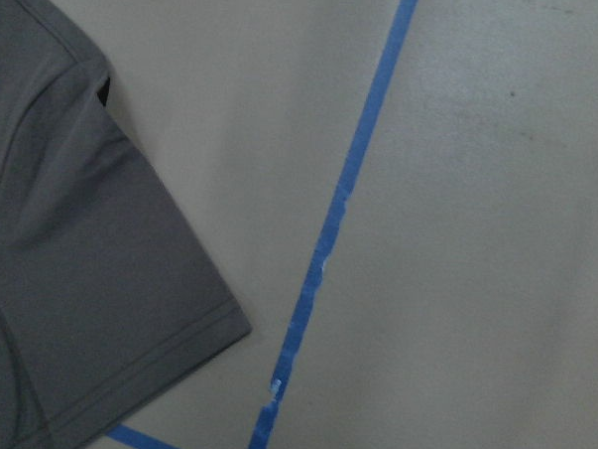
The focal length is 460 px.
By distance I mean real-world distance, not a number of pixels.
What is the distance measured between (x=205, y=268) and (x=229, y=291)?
20 mm

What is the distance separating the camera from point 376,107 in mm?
280

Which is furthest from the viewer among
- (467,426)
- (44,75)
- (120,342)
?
(44,75)

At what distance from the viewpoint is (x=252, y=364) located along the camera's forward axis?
0.891ft

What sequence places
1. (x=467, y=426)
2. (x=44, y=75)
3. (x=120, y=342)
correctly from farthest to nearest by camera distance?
(x=44, y=75)
(x=120, y=342)
(x=467, y=426)

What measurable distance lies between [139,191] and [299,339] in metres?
0.136

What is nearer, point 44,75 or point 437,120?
point 437,120

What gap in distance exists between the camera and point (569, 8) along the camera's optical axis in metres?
0.275

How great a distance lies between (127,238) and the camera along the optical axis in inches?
11.26

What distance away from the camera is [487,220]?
0.267m

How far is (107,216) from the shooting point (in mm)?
288

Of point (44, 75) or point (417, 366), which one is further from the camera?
point (44, 75)

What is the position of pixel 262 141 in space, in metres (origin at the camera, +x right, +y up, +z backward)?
(-0.023, 0.052, -0.284)

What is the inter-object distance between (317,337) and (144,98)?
186mm

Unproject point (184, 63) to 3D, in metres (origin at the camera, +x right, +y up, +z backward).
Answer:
(-0.074, 0.104, -0.294)

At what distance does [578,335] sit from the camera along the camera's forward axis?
10.12 inches

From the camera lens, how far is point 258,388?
0.270 m

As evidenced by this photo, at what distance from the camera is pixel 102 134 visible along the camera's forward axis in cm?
29.4

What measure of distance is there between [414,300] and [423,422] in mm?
68

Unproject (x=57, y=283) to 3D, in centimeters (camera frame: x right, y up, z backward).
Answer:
(-15.2, -3.7, -28.7)

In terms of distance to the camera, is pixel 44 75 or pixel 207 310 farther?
pixel 44 75

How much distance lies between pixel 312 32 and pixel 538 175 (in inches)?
6.35
